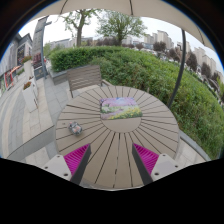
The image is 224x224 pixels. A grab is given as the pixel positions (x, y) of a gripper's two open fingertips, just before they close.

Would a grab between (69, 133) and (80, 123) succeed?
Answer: Yes

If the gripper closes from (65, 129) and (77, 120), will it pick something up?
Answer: No

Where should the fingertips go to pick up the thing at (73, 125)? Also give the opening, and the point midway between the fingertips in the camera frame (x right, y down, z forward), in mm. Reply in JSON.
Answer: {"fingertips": [[69, 132], [80, 124]], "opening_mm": 81, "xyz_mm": [-203, 92, 446]}

